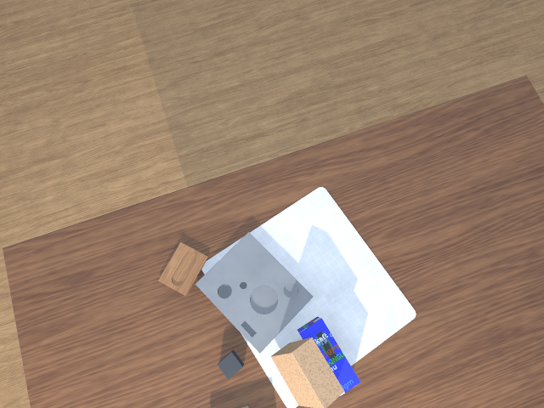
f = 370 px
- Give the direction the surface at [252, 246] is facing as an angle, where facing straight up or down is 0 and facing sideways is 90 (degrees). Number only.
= 0
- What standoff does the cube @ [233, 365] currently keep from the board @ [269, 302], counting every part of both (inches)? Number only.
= 1.1
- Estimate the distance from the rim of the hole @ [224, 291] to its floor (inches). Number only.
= 0.4
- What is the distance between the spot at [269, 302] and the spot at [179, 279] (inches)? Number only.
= 6.1
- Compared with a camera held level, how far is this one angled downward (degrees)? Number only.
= 76
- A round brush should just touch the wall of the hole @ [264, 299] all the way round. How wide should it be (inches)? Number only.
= 1.8
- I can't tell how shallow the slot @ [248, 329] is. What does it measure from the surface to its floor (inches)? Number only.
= 0.3
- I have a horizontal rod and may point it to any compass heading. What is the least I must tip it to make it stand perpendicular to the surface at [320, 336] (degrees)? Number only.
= 90
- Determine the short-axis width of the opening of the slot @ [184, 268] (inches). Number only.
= 0.9
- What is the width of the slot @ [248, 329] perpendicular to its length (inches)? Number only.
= 0.4
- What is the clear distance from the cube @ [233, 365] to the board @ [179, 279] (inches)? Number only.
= 4.6
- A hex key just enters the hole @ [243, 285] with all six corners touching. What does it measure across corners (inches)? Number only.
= 0.5
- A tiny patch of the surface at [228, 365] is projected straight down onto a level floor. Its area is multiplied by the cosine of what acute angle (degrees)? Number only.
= 0
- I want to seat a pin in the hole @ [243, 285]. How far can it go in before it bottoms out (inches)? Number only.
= 0.5
